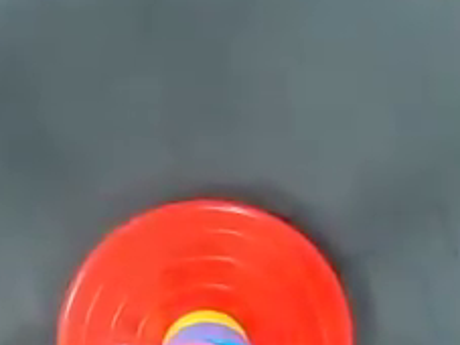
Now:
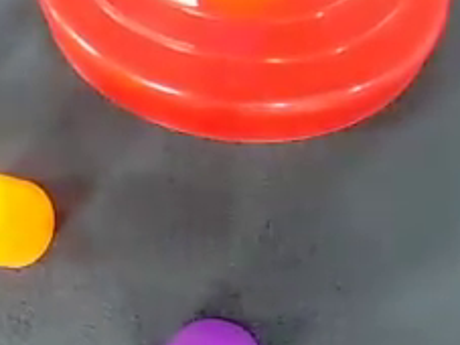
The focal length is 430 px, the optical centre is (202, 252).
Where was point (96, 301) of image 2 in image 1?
out of view
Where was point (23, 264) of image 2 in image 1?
out of view
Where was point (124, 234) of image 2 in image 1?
out of view
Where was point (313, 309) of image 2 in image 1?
out of view
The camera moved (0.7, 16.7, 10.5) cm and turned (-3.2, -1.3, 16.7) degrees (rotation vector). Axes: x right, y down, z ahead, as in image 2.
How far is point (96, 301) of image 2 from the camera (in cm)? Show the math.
In image 1: out of view, so can't triangulate
Estimated depth ≈ 14.9 cm
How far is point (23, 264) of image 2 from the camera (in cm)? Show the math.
In image 1: out of view, so can't triangulate
Estimated depth ≈ 14.5 cm
